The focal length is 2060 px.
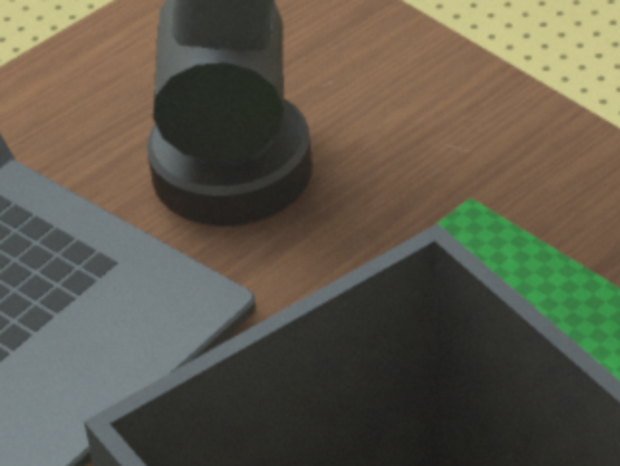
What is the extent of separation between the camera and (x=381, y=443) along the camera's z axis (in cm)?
105.6

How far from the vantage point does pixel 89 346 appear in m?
1.239

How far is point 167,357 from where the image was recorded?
1.228m

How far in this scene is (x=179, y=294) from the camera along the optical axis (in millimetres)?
1265

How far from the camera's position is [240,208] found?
1308 millimetres

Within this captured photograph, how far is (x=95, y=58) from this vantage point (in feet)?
4.783

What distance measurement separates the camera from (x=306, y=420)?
3.300ft
